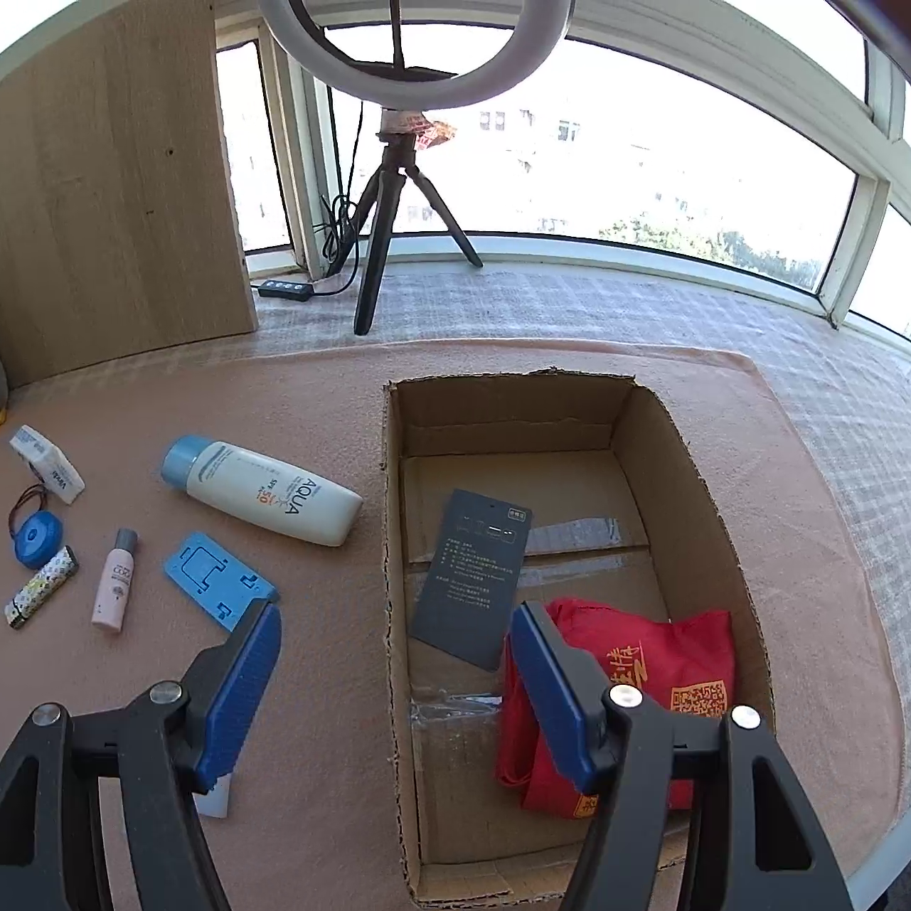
In this photo, the way the patterned lighter at x=62, y=566 must go, left or right, to reach the small white bottle at x=259, y=489 is right.
Since the small white bottle at x=259, y=489 won't move, the dark card at x=464, y=601 must go to the left in the image to meet it.
